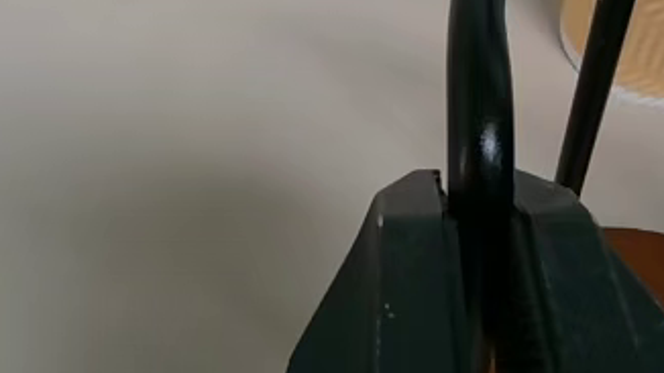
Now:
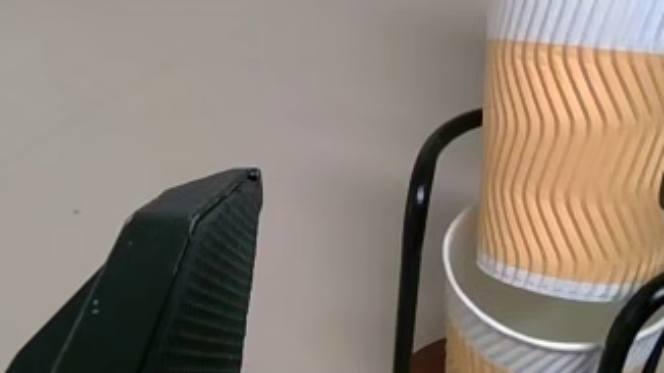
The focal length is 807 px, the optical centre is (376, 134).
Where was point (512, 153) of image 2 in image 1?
moved
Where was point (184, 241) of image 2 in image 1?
on the gripper
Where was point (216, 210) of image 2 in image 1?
on the gripper
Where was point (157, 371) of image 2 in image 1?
on the gripper
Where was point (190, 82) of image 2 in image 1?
out of view
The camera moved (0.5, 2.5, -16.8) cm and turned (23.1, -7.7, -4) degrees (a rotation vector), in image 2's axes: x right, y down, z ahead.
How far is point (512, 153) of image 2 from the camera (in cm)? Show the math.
Match in image 1: it moved, so can't triangulate
Estimated depth: about 22.1 cm
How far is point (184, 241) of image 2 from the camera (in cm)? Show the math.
Match in image 1: it moves with the camera, so can't triangulate
Estimated depth: about 7.5 cm
